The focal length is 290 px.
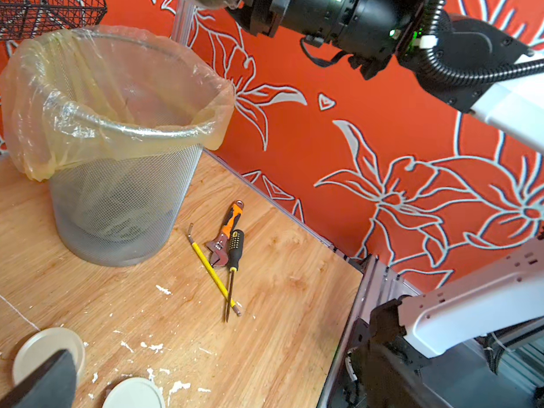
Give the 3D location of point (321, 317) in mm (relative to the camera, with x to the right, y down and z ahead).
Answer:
(90, 208, 611)

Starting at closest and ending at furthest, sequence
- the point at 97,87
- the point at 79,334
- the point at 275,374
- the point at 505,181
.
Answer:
the point at 79,334
the point at 97,87
the point at 275,374
the point at 505,181

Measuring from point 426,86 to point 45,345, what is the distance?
522mm

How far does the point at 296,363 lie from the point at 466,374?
0.387m

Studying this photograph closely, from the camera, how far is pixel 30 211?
1.517 ft

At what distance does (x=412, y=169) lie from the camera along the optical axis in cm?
71.3

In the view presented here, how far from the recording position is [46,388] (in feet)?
0.238

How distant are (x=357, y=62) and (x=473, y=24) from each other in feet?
0.299

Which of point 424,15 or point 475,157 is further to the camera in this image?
point 475,157

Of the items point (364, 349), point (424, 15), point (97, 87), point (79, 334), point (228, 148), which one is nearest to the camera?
point (424, 15)

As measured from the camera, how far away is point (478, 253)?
2.401 ft

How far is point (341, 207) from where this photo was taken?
821 mm

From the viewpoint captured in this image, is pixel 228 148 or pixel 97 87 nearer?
pixel 97 87

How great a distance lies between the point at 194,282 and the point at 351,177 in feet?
1.501

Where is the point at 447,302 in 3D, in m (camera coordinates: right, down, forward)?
(0.237, 0.128, 0.470)

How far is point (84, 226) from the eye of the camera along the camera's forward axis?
42.0cm

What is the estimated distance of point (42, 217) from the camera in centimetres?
46.6

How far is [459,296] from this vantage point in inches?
18.16

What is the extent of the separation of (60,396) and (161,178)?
334mm

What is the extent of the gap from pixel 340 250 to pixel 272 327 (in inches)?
15.27

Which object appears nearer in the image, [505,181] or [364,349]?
[364,349]

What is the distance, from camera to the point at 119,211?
0.401 meters

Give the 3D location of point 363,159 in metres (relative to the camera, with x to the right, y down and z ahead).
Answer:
(0.206, -0.100, 0.746)
